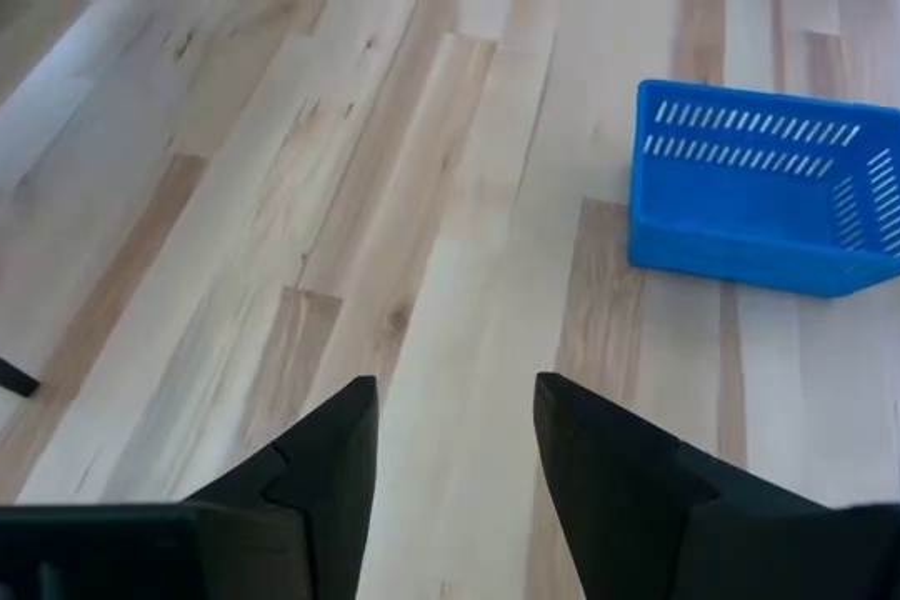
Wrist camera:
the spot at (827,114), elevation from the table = 2 in
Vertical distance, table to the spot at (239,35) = 0 in
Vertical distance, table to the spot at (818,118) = 2 in
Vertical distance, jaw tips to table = 7 in
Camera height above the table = 12 in
